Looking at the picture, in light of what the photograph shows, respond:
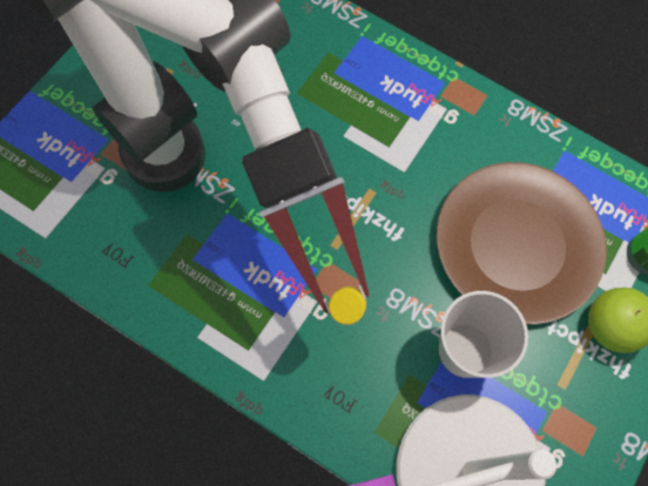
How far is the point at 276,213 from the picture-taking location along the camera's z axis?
657mm

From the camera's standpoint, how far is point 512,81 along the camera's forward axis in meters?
1.78

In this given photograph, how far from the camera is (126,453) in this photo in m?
1.45

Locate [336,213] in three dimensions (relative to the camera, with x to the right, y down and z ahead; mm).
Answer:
(12, -29, 650)

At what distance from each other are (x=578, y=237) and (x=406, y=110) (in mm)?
264

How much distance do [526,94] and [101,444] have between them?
1.33m

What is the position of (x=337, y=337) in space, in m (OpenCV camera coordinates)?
(0.016, 0.106, 0.761)

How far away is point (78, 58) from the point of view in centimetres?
87.9

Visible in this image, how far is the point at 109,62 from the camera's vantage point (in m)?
0.62

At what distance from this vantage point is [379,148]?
84.2 cm

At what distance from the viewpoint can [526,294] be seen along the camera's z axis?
77.5 centimetres

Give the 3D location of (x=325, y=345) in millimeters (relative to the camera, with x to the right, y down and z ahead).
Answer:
(2, 115, 758)

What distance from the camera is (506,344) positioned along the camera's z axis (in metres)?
0.71

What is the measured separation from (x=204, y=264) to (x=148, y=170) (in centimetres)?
12.5

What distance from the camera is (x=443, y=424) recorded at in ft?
2.35
